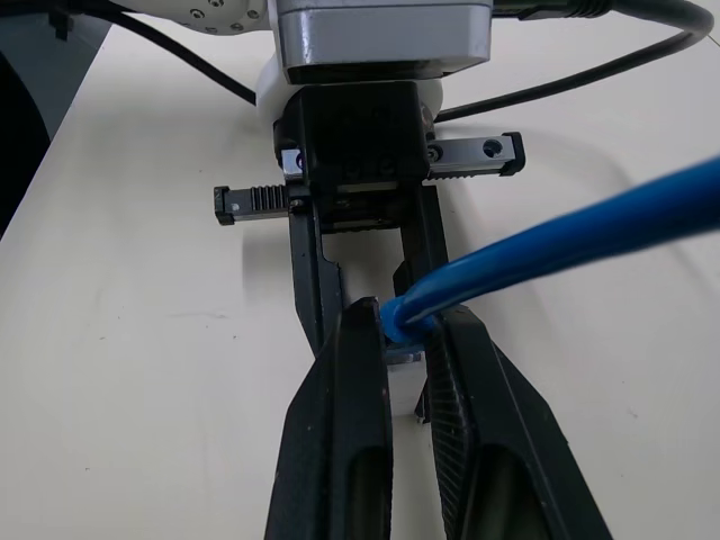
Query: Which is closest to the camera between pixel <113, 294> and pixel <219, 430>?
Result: pixel <219, 430>
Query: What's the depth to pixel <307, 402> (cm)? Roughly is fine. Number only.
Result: 7
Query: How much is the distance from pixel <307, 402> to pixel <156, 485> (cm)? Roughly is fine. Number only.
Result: 11
